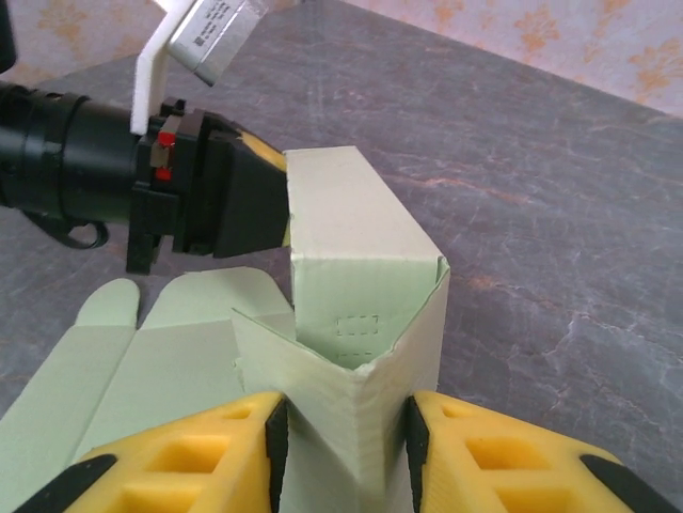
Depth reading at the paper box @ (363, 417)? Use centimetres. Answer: 7.8 cm.
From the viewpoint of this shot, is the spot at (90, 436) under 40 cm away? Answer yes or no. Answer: Yes.
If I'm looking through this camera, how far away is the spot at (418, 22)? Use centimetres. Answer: 62.1 cm.
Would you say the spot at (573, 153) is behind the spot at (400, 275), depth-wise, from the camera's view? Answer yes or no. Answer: Yes.
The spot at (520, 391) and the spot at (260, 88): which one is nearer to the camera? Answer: The spot at (520, 391).
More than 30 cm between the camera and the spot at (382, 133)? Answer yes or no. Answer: Yes.
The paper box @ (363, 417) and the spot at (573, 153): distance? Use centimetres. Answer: 40.0 cm.
